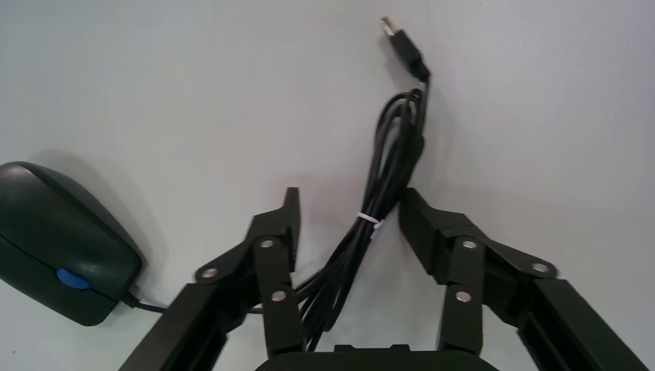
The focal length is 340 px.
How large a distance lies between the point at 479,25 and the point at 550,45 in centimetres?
3.3

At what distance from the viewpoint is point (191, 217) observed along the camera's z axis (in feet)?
0.612

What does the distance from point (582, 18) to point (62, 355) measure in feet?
1.111

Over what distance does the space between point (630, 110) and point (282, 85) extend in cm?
16.1

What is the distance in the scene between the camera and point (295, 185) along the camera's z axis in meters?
0.173

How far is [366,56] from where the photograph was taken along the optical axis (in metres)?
0.167

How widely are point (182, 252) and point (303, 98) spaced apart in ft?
0.355

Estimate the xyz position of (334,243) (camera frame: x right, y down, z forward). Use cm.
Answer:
(0.3, 2.7, 16.9)

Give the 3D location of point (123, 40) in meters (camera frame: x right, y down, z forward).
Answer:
(-0.123, -0.090, 0.200)

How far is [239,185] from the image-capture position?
180 mm

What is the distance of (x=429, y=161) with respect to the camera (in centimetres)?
16.3

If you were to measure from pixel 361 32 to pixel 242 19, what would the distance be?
6.6cm

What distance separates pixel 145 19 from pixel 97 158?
88 mm

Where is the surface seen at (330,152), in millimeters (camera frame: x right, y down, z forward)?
(1, -19, 170)

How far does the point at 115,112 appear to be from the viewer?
19.9 cm

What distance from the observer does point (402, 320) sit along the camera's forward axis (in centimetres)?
16.9

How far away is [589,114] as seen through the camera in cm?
14.8

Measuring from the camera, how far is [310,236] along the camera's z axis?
172 millimetres
